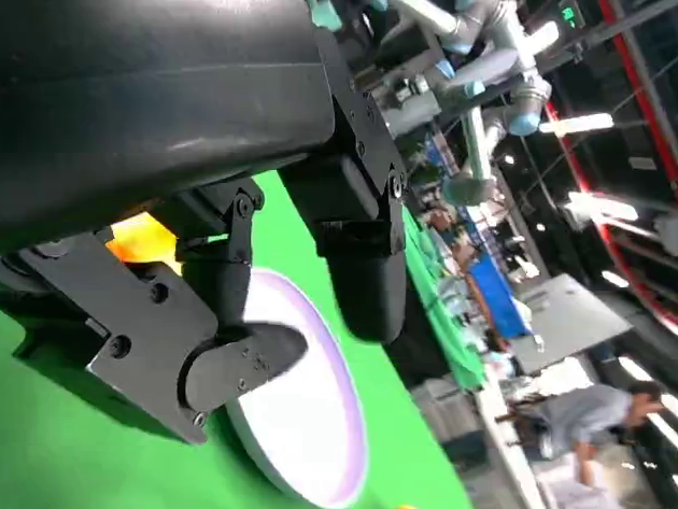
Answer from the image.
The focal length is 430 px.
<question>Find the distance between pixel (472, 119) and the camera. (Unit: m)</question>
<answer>Roughly 1.560 m</answer>
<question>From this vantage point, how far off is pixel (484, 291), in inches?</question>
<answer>Roughly 44.5 in</answer>
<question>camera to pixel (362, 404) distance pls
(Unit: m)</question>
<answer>Roughly 0.500 m</answer>
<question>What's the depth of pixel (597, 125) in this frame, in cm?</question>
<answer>Roughly 477.4 cm</answer>
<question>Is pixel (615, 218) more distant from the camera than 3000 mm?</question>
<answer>Yes</answer>
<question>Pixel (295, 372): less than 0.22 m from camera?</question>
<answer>No</answer>
